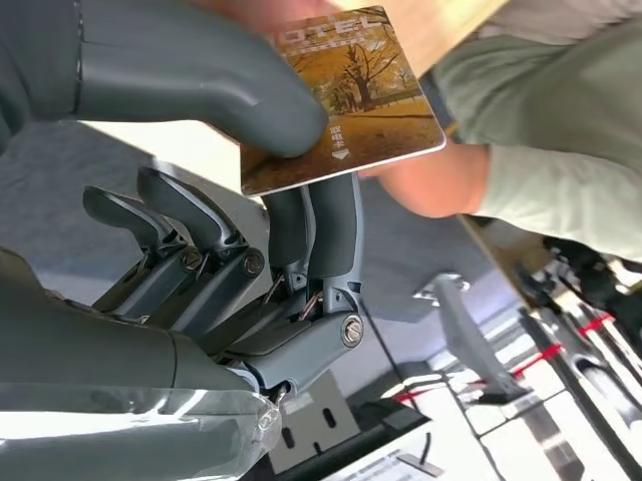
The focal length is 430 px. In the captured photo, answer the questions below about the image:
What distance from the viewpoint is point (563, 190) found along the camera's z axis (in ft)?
1.32

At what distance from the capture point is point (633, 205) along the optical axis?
407 mm

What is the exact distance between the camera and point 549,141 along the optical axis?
0.48 meters

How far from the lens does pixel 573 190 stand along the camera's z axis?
15.82 inches
